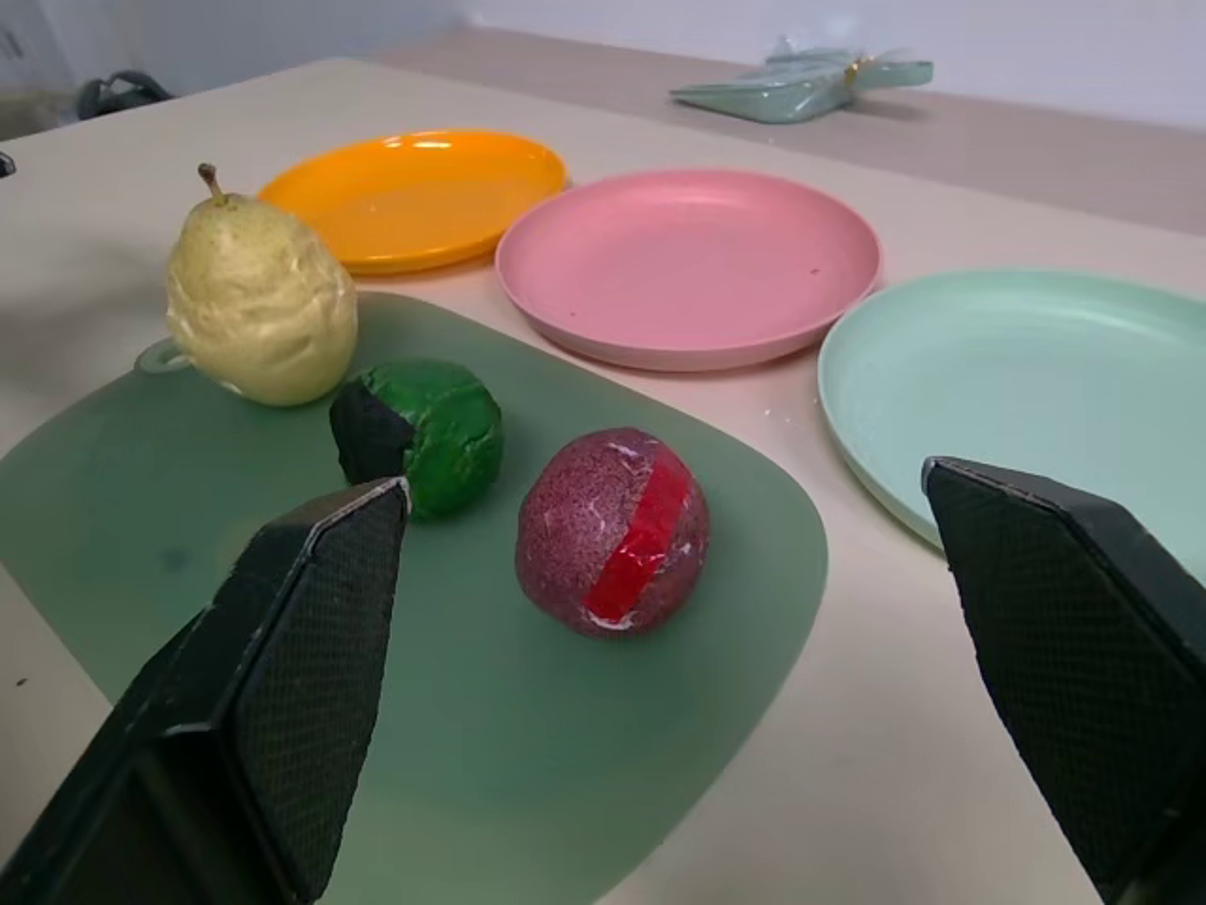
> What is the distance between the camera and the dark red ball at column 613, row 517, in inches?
7.7 inches.
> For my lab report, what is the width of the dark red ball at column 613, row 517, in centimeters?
5.2 centimeters.
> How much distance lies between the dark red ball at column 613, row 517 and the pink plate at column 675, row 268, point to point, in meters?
0.238 meters.
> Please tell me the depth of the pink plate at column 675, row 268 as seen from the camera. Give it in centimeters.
40.0 centimeters.
